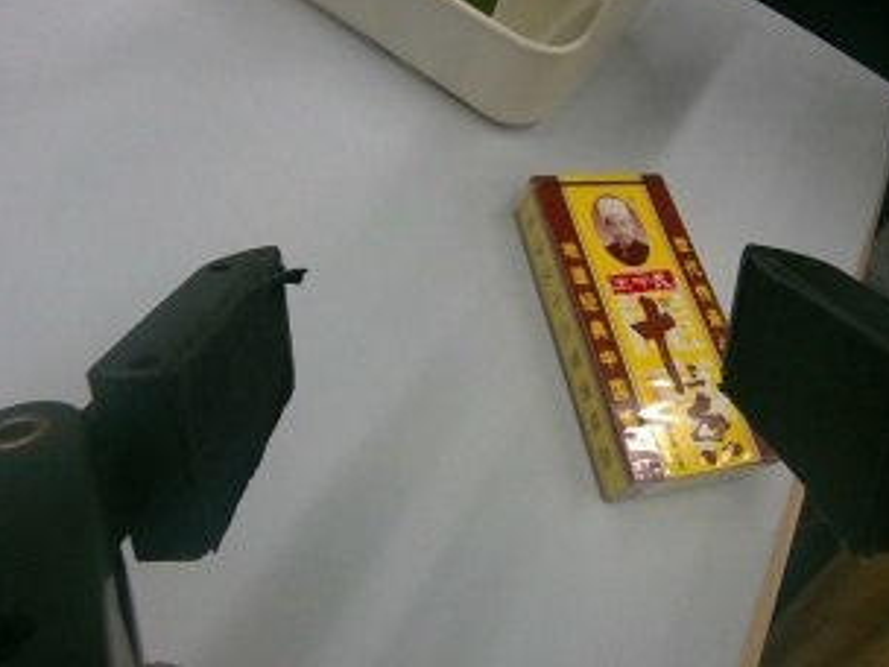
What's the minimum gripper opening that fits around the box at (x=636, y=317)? 6 centimetres.
